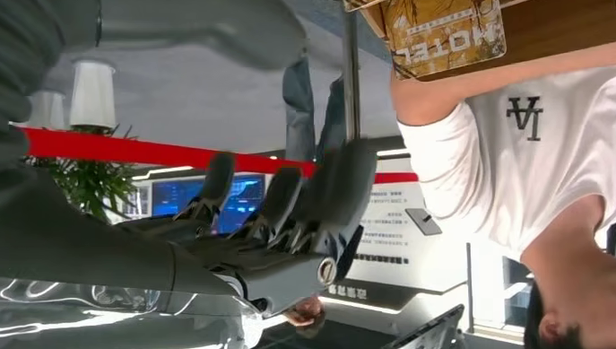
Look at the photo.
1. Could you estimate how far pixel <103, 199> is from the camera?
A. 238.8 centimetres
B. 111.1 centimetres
A.
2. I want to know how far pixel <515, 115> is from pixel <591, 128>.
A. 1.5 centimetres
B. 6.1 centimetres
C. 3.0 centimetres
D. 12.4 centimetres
D.
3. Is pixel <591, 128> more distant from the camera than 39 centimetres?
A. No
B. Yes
B.
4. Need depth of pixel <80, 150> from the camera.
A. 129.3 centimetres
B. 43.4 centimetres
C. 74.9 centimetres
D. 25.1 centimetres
C.
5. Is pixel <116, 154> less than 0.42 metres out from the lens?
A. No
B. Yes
A.
